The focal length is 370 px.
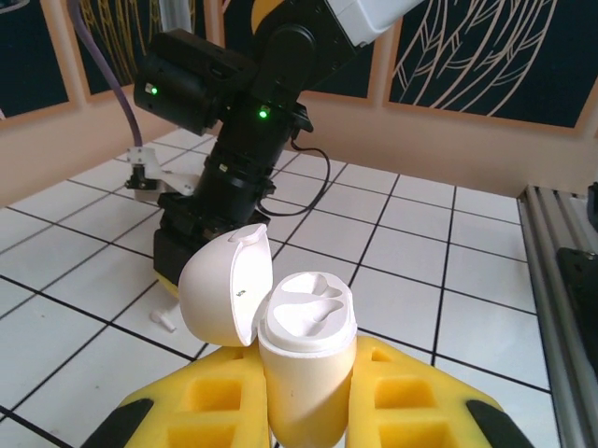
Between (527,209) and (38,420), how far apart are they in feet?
2.253

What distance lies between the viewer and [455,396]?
6.4 cm

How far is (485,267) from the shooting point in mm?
462

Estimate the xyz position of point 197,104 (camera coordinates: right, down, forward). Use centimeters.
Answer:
(-7.6, -9.3, 28.1)

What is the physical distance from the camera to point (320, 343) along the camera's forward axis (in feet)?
0.226

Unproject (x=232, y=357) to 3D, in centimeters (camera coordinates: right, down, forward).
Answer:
(-1.4, 2.7, 7.7)

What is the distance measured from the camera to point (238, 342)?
7.4 centimetres

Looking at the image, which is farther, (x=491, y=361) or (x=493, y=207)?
(x=493, y=207)

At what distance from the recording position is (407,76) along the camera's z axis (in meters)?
0.661

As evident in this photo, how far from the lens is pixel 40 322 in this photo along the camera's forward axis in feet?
1.178

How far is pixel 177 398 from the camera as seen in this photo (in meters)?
0.064

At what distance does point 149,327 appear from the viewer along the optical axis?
14.21 inches

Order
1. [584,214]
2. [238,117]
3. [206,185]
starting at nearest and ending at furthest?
1. [238,117]
2. [206,185]
3. [584,214]

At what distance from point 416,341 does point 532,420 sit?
108 millimetres

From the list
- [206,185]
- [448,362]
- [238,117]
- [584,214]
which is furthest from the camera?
[584,214]

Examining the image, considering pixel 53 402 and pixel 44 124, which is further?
pixel 44 124

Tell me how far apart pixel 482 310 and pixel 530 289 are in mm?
80

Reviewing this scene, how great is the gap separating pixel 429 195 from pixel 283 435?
594mm

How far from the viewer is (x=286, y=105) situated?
273 mm

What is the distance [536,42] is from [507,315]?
44.3 centimetres

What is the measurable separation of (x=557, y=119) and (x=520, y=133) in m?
0.055

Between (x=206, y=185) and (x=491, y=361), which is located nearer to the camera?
(x=206, y=185)

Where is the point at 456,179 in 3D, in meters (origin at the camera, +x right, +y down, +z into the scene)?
(0.309, -0.090, 0.714)
